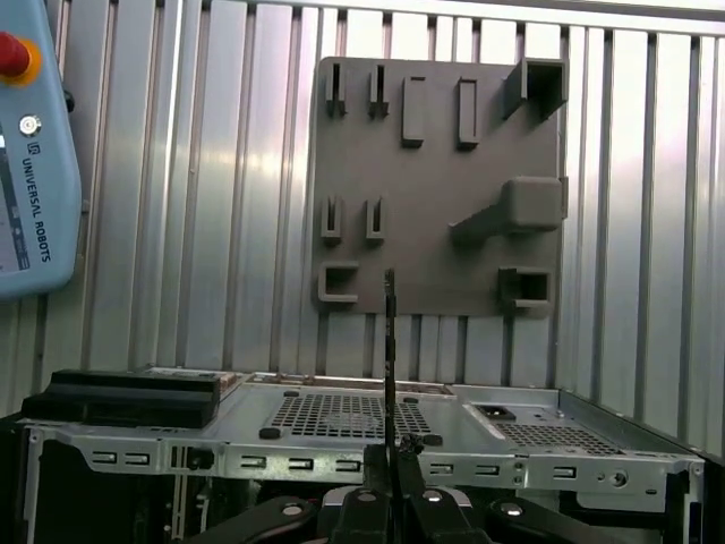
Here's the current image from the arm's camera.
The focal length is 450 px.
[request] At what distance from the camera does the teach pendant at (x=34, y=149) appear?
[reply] 33.2 centimetres
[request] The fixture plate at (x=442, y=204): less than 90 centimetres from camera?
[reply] yes
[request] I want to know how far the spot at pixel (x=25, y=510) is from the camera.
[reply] 21.0 centimetres
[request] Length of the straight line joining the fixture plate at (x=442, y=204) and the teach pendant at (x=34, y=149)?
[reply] 31.8 centimetres
